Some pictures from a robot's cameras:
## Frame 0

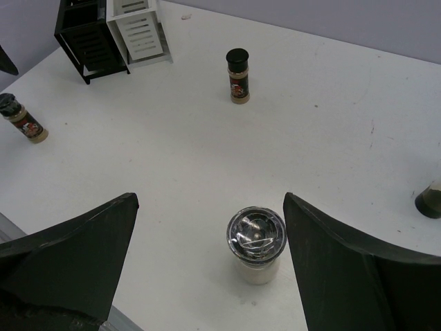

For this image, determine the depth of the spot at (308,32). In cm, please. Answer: 66.3 cm
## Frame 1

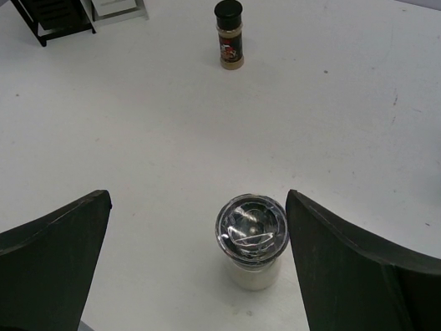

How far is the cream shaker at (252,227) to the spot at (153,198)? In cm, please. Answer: 20.2 cm
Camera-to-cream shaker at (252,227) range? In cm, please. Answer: 27.9 cm
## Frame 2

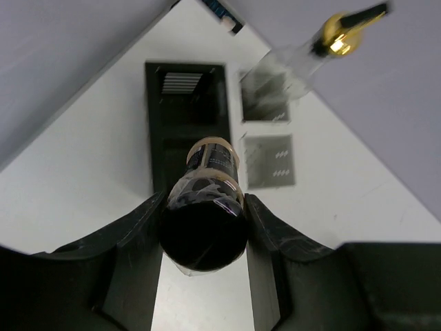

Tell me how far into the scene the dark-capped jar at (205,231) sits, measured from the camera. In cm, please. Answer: 11.6 cm
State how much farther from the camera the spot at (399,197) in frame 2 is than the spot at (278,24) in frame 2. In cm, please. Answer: 11.9 cm
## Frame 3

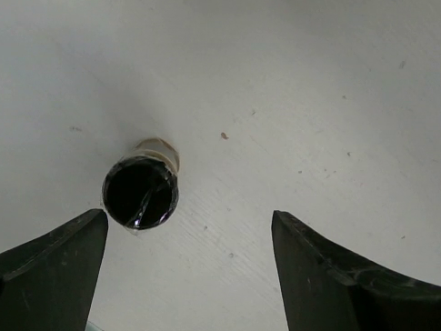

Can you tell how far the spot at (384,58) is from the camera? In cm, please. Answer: 29.3 cm
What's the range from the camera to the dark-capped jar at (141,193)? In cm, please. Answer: 18.8 cm
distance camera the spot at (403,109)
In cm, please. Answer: 30.3 cm
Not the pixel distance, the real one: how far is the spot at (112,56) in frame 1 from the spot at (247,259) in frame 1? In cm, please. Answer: 47.7 cm
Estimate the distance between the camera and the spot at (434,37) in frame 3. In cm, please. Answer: 29.3 cm
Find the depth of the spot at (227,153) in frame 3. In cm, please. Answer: 29.6 cm
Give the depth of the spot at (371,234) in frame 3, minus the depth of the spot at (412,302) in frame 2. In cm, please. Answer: 29.3 cm
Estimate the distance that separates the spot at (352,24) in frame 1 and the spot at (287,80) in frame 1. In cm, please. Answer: 17.4 cm
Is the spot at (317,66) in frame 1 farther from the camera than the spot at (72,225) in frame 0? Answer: Yes
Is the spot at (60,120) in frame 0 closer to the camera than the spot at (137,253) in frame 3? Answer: No
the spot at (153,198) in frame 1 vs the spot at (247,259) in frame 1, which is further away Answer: The spot at (153,198) in frame 1
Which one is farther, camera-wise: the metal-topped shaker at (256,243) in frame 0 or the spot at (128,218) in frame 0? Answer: The metal-topped shaker at (256,243) in frame 0
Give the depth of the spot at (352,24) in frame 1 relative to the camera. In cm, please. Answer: 57.3 cm
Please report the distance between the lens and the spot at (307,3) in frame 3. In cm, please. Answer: 27.9 cm
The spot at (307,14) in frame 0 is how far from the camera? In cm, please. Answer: 63.3 cm
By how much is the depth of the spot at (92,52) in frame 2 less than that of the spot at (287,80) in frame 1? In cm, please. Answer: 9.5 cm
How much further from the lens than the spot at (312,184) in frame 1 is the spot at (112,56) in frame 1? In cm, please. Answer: 15.6 cm
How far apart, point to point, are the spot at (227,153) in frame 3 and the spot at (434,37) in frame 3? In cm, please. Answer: 18.7 cm
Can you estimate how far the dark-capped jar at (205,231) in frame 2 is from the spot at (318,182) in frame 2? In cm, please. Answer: 48.4 cm
